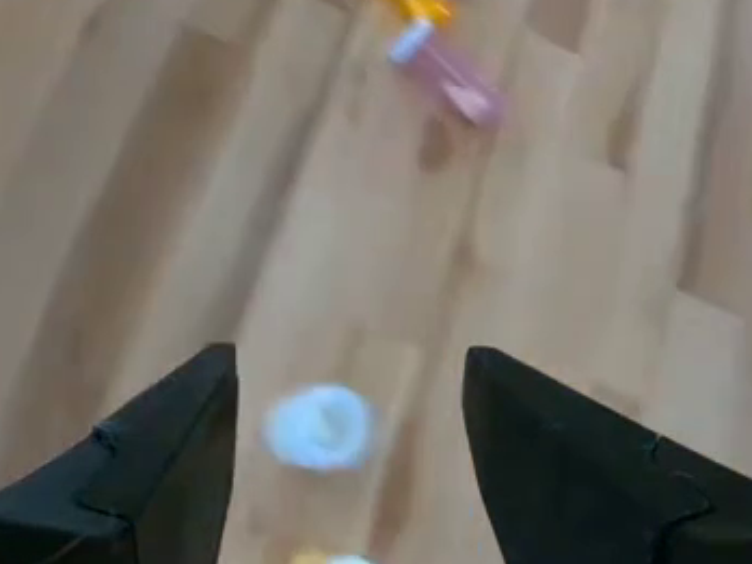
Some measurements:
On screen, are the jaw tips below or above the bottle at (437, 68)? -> In the image, the jaw tips are below the bottle at (437, 68).
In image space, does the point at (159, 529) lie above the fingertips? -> No.
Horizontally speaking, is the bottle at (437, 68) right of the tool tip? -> yes
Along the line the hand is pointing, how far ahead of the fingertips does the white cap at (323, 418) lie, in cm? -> Around 15.1 centimeters to go.
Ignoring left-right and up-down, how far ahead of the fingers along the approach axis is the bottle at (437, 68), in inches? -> That'd be 12.2 inches.
